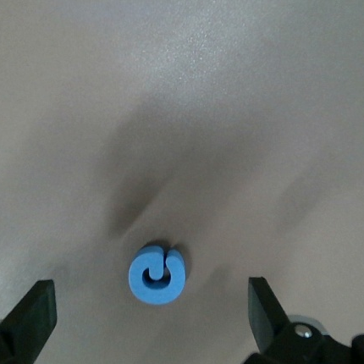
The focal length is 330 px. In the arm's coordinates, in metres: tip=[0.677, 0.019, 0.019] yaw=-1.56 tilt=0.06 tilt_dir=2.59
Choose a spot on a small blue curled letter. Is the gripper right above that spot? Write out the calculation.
Small blue curled letter: at (156, 274)
Where the gripper would land: (155, 267)
Offset right in the picture ≈ 0.001 m
Offset up in the picture ≈ -0.004 m
Picture right, in the arm's axes = (cos(yaw), sin(yaw)) = (cos(-1.56), sin(-1.56)) = (0.011, -1.000)
Picture up, in the arm's axes = (-sin(yaw), cos(yaw)) = (1.000, 0.011)
Move = offset right × picture right + offset up × picture up = 0.001 × (0.011, -1.000) + (-0.004) × (1.000, 0.011) = (-0.004, -0.001) m
New position = tip + move = (0.677, 0.019) + (-0.004, -0.001) = (0.673, 0.018) m
Length of the move = √((-0.004)² + (-0.001)²) = 0.004 m
Lined up (within 0.02 m)? 0.004 < 0.02, so yes
